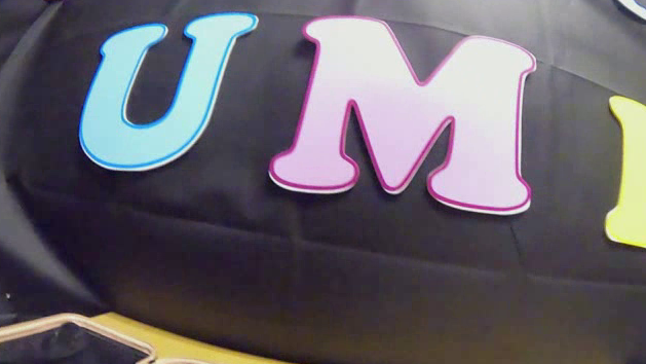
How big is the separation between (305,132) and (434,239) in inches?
9.45

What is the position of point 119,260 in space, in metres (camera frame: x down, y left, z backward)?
(0.142, 0.393, -0.520)

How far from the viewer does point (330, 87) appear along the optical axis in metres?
0.452

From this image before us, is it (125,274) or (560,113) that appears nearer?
(560,113)

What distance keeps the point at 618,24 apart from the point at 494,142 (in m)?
0.457

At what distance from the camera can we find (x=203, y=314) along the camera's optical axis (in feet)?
1.630

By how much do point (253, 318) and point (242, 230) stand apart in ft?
0.536

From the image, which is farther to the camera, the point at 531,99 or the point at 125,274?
the point at 125,274

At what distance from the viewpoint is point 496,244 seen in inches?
15.63

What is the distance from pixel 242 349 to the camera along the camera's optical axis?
0.497 m

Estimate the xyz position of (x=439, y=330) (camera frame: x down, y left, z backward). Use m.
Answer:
(0.245, -0.164, -0.410)

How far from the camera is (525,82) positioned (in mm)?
415

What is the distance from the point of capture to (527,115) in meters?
0.407

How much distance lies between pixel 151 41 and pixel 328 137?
422 mm

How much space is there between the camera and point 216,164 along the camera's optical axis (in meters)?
0.458

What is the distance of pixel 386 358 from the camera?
1.421 feet

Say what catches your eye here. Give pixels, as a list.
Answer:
- pink suitcase (78, 362)
